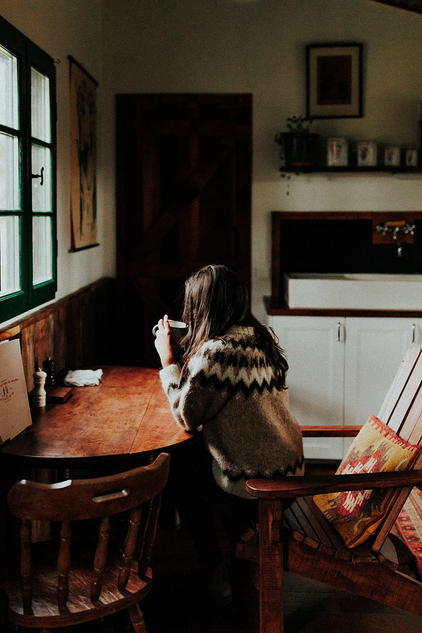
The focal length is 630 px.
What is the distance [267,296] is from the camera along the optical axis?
15.4ft

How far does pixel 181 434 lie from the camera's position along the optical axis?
7.46 ft

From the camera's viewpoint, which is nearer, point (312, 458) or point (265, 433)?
point (265, 433)

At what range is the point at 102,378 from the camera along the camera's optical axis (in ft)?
10.1

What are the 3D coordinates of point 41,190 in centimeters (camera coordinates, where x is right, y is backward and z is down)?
(-82, -308, -61)

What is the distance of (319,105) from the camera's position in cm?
451

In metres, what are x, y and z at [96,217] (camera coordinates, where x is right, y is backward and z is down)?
(-0.80, -4.45, -0.70)

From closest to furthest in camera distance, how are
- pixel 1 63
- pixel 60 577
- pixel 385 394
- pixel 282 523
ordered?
pixel 60 577 < pixel 282 523 < pixel 1 63 < pixel 385 394

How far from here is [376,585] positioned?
2170mm

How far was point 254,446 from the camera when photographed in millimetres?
2244

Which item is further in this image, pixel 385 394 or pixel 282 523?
pixel 385 394

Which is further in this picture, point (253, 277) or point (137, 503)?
point (253, 277)

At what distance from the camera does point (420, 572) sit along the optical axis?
8.46 feet

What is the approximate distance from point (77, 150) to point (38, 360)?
149cm

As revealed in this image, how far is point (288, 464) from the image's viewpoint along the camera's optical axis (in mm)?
2270

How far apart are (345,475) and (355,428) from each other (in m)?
0.62

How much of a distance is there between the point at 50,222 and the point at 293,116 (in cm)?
214

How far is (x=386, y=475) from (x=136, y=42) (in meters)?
3.66

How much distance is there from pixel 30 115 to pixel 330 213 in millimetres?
2465

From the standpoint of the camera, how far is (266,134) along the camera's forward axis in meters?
4.56

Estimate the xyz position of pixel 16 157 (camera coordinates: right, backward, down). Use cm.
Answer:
(-83, -269, -67)

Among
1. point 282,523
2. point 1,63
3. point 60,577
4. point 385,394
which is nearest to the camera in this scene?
point 60,577

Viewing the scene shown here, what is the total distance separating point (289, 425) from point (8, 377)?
3.35 ft
